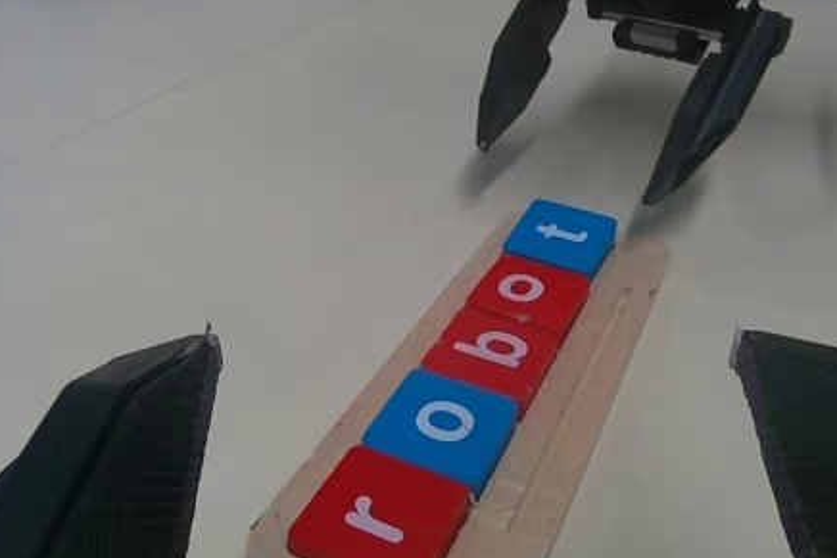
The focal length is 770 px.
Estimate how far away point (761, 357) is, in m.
0.095
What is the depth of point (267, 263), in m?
0.265
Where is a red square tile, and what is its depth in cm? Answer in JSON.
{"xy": [382, 522], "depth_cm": 16.3}
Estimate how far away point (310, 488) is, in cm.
17.9
